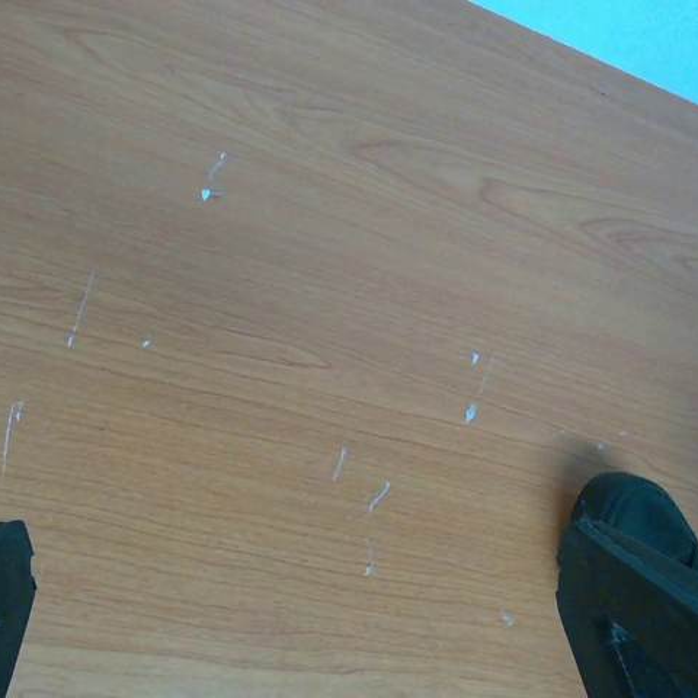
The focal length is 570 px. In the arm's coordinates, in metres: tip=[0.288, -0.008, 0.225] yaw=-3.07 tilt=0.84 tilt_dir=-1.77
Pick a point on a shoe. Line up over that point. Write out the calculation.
Shoe: pixel (624, 500)
Going straight down, the gripper lands at: (172, 564)
Offset right in the picture ≈ 0.248 m
Offset up in the picture ≈ 0.035 m
Picture right, in the arm's axes = (cos(yaw), sin(yaw)) = (cos(-3.07), sin(-3.07)) = (-0.997, -0.072)
Picture up, in the arm's axes = (-sin(yaw), cos(yaw)) = (0.072, -0.997)
Move = offset right × picture right + offset up × picture up = 0.248 × (-0.997, -0.072) + 0.035 × (0.072, -0.997) = (-0.245, -0.053) m
Target = tip + move = (0.288, -0.008) + (-0.245, -0.053) = (0.043, -0.061) m
Distance to move = √((-0.245)² + (-0.053)²) = 0.251 m
Already lined up (within 0.02 m)? 0.251 ≥ 0.02, so no
